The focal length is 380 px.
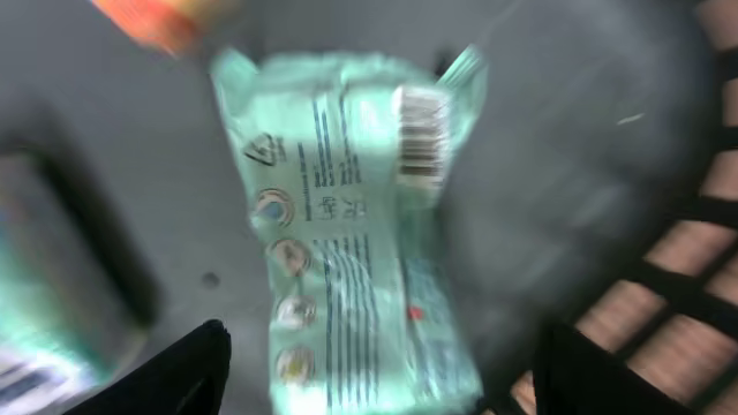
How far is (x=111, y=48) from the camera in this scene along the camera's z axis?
0.117 m

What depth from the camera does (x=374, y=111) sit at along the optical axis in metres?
0.108

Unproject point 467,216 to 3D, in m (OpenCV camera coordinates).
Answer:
(0.038, 0.003, 0.146)

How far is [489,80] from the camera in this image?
134 millimetres

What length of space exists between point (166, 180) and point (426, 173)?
0.293 ft

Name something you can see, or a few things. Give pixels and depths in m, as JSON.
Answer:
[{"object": "barcode", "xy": [421, 137], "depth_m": 0.112}, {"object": "mint-green packet", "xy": [345, 231], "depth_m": 0.118}]

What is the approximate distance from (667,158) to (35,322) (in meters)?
0.220

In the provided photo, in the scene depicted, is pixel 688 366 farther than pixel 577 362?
Yes

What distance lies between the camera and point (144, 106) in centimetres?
12.3

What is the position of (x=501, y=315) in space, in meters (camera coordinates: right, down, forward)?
(0.055, 0.045, 0.157)

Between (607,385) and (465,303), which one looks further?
(465,303)

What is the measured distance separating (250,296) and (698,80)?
179 mm

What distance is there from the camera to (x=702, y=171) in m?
0.134

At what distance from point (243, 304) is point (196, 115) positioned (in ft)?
0.231

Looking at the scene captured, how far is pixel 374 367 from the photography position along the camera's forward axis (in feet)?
0.381

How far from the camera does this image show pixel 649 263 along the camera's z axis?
135 millimetres

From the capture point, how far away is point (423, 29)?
4.98 inches

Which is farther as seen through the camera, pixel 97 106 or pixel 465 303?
pixel 465 303
